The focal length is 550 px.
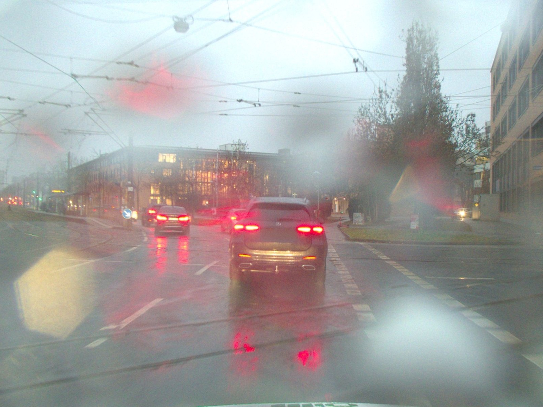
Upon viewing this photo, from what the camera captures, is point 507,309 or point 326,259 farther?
point 326,259

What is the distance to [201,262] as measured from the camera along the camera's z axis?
9.41m

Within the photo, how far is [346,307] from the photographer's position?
371 inches

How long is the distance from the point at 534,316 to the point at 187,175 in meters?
59.4

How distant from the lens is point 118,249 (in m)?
34.7

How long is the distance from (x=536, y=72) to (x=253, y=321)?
3298 centimetres

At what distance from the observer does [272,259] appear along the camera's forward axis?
31.5 feet

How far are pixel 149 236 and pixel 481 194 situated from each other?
4154 cm

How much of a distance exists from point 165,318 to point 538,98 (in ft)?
106

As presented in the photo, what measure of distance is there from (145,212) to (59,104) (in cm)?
1218

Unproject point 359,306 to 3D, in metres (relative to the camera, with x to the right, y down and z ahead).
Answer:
(1.36, 1.52, 8.47)

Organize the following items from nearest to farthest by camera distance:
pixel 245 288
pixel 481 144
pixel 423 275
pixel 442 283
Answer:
pixel 245 288, pixel 442 283, pixel 423 275, pixel 481 144

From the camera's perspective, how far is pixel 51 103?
24021 mm

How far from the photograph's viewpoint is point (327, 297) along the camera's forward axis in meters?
9.40

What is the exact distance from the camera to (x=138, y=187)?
35.1 metres

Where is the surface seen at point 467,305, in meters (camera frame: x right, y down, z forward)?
(3.01, 1.49, 8.35)

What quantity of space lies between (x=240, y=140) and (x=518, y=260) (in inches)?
1631

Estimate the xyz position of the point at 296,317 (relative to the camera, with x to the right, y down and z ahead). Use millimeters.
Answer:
(435, 1872, 9433)

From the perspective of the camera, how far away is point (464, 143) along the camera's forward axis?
3110cm

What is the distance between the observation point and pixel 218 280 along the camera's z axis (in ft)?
30.9

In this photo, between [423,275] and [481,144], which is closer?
[423,275]

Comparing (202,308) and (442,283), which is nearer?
(202,308)

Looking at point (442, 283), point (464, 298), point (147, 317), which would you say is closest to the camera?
point (147, 317)
